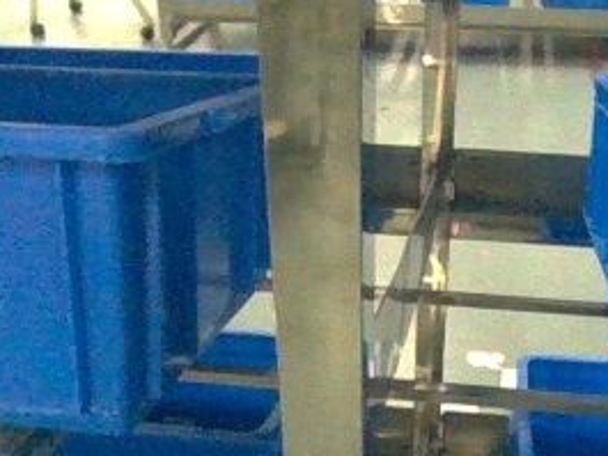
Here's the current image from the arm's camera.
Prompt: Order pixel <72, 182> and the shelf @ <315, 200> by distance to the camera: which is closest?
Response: shelf @ <315, 200>

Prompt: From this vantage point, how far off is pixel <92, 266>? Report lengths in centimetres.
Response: 50.4

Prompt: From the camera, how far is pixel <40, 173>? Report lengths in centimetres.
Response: 49.1

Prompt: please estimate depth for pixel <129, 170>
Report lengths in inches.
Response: 19.6

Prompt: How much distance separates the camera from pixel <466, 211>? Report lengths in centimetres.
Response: 112.1

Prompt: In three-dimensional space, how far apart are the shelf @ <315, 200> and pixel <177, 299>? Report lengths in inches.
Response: 8.6

